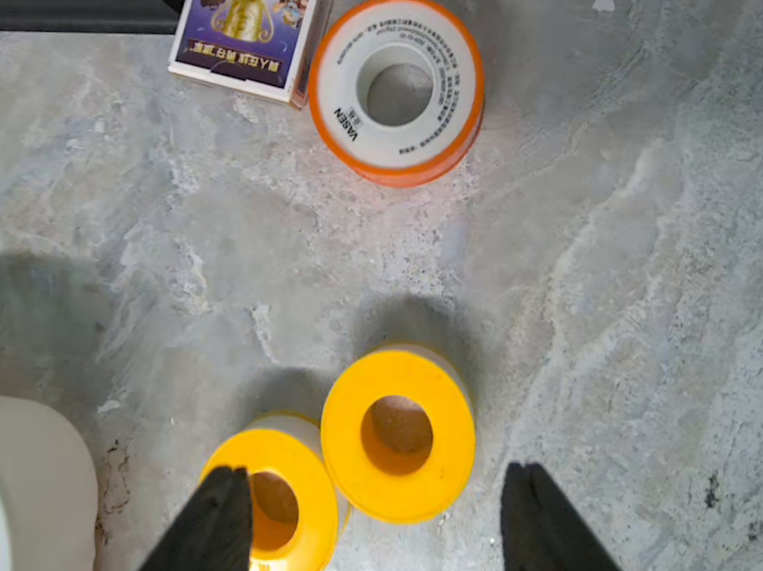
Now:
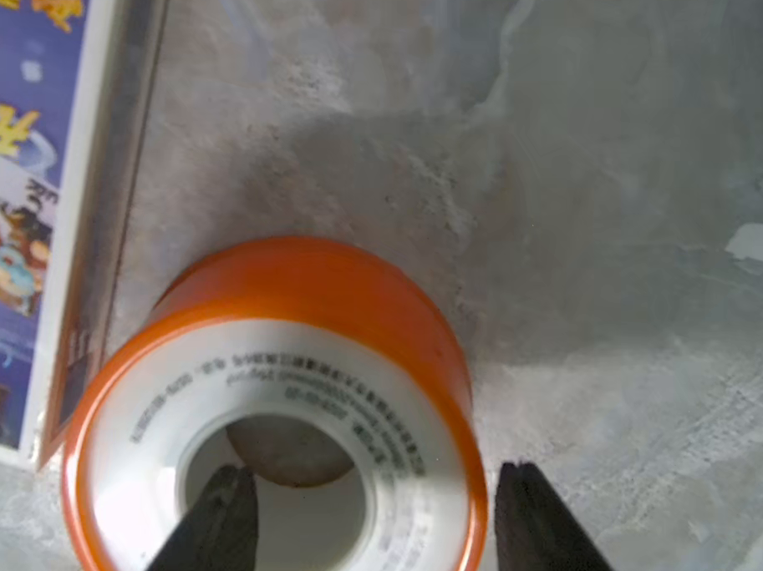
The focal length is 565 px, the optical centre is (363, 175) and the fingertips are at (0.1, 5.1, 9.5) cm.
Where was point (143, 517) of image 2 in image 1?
[339, 97]
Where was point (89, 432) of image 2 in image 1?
[322, 50]
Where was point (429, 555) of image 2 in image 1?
[461, 105]
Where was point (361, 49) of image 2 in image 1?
out of view
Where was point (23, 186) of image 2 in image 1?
out of view
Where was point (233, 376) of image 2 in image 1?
[379, 30]
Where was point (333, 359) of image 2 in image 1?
[420, 18]
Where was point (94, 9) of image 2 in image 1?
out of view
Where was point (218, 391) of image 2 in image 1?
[373, 38]
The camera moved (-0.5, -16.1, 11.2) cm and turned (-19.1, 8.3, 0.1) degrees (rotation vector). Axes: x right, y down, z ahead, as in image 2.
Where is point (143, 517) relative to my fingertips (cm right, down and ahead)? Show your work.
In image 1: (339, 97)
Lens distortion: small
Corrected for the turn = (339, 97) rotated by (19.1, -8.3, -0.1) degrees = (247, -116)
Disparity in y = -116 - 517 = -633 px
Pixels from centre = -116 - 175 = -291 px
Depth = (focal length * move down - pixels from centre * move ahead) / disparity = (565 * (-16.1) - (-291) * 11.2) / (-633) = (-9096.5 - (-3259.2)) / (-633) = -5837.3 / (-633) = 9.2 cm
Right of the camera: about -3.6 cm
Down from the camera: about 5.2 cm
From the fingertips = (right, down, depth) - fingertips = (-3.6, 5.2, 9.2) - (0.1, 5.1, 9.5) = (-3.7, 0.1, -0.3) cm
Would the fingertips close on that exact spot? maybe
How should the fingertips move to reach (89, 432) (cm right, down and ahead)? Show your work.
In image 1: (322, 50)
Lens distortion: small
Corrected for the turn = (322, 50) rotated by (19.1, -8.3, -0.1) degrees = (225, -178)
Disparity in y = -178 - 432 = -610 px
Pixels from centre = -178 - 175 = -353 px
Depth = (focal length * move down - pixels from centre * move ahead) / disparity = (565 * (-16.1) - (-353) * 11.2) / (-610) = (-9096.5 - (-3953.6)) / (-610) = -5142.9 / (-610) = 8.4 cm
Right of the camera: about -4.1 cm
Down from the camera: about 3.6 cm
From the fingertips = (right, down, depth) - fingertips = (-4.1, 3.6, 8.4) - (0.1, 5.1, 9.5) = (-4.2, -1.5, -1.1) cm
Would the fingertips close on that exact spot? maybe
